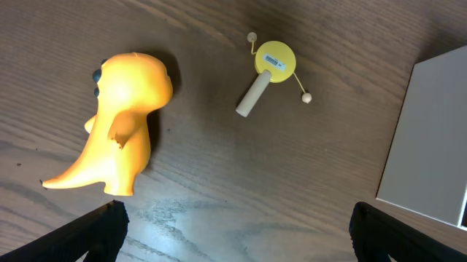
Input: Which way should the camera pan to push the yellow dinosaur out of the frame as quickly as possible: left or right?
Output: right
Input: After a horizontal flip of this photo, the gripper would be on which side of the yellow dinosaur: left or right?
Output: left
